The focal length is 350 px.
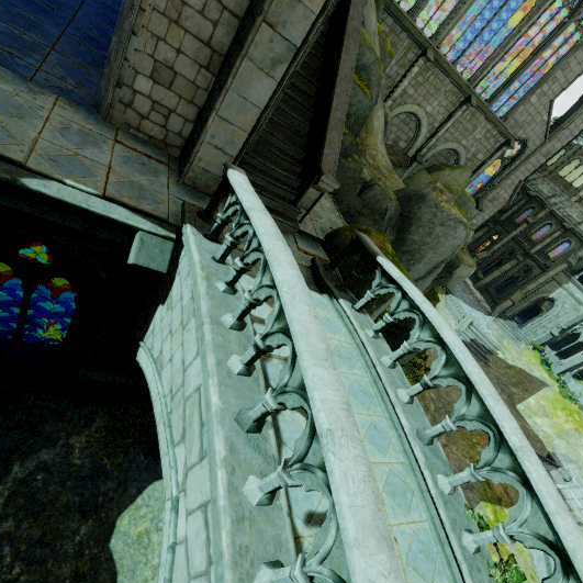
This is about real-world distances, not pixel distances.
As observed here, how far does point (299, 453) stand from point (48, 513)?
25.5ft

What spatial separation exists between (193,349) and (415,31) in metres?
23.9

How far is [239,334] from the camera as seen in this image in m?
4.37

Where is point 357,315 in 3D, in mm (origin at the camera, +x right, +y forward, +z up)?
(1261, 6914, -501)

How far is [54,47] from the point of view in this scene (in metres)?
7.76

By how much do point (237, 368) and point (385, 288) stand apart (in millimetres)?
3736

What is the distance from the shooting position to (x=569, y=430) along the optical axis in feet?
84.3

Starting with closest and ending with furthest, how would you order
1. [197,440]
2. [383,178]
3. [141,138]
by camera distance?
[197,440] < [141,138] < [383,178]

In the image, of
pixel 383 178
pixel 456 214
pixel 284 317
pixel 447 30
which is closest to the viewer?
pixel 284 317

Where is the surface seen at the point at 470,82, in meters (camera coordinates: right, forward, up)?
(11.50, 24.53, 13.39)

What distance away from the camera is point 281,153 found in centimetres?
877

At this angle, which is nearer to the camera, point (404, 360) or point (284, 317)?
point (284, 317)

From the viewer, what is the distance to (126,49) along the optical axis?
6394 mm

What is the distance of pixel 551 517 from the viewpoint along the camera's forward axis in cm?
373

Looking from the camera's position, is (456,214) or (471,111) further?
(471,111)

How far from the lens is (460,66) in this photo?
102 feet

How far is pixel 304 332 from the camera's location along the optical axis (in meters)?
3.06

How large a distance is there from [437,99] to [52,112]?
81.1 feet

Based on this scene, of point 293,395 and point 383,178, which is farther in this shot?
point 383,178

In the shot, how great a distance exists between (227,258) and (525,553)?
19.4 m

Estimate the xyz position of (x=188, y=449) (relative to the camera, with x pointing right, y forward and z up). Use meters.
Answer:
(-1.21, 3.92, -1.86)

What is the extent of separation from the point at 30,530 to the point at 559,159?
46742mm

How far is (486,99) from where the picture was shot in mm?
25877
